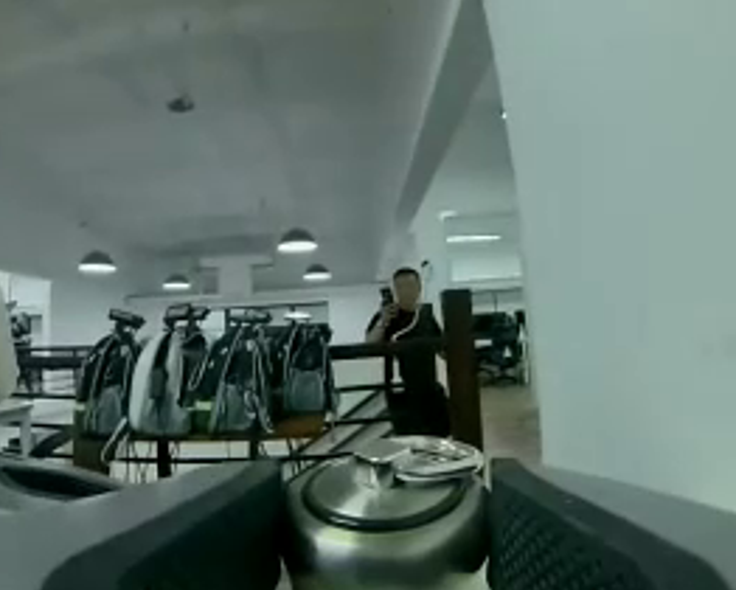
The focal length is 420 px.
**Question:** How far does the camera sit from the point at (613, 346)? Write numbers in words.
**Answer:** seventy-one centimetres

**Question:** How far does the camera sit from the point at (450, 316)? Write numbers in words.
**Answer:** two hundred twenty-six centimetres

**Question:** How far does the camera sit from the point at (712, 99)? Write numbers in words.
**Answer:** forty-one centimetres

**Question:** How far does the camera sit from the point at (161, 377)? Write numbers in words.
**Answer:** one hundred fifty-four centimetres

**Question:** How far does the camera sit from the point at (554, 127)? Write numbers in words.
**Answer:** eighty-three centimetres

